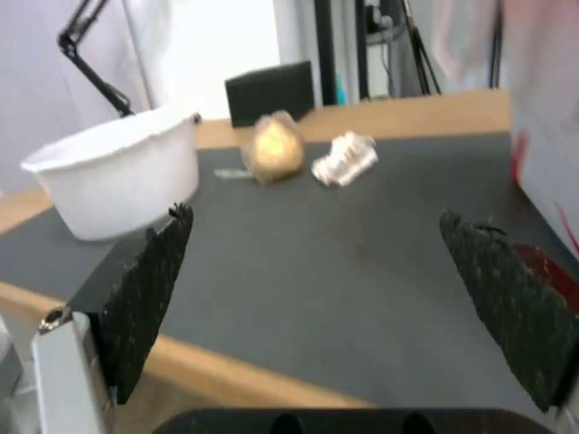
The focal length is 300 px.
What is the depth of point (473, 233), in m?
0.099
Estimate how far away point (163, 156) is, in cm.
37.5
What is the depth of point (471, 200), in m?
0.306
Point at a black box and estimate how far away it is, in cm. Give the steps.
Pixel: (260, 92)
Opposite edges: (229, 103), (312, 88)
Apparent span = √((312 − 229)² + (103 − 88)²) = 84 px
Physical span ≈ 22.0 cm
Distance from the camera = focal length × physical span ÷ apparent span = 300 × 22.0 ÷ 84 = 78.6 cm
